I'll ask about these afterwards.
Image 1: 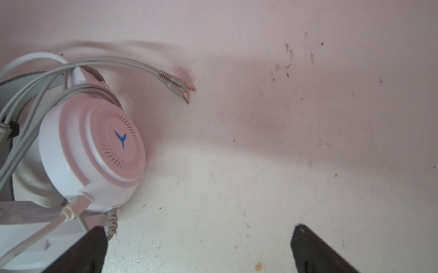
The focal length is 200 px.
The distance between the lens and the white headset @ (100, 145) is 14 centimetres.
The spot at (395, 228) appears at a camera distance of 21 centimetres.
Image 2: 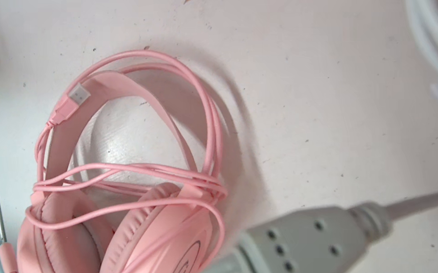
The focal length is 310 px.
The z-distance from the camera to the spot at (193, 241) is 22 centimetres.
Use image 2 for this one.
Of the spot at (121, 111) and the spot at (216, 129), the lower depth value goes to the spot at (216, 129).
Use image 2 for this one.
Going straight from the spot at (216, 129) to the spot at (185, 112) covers 5 centimetres.
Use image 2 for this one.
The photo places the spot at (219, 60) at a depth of 30 centimetres.
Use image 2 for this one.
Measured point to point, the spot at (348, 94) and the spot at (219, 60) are 11 centimetres apart.
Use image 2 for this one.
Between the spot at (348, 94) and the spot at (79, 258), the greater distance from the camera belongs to the spot at (348, 94).
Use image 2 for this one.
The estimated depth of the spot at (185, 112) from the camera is 30 centimetres.
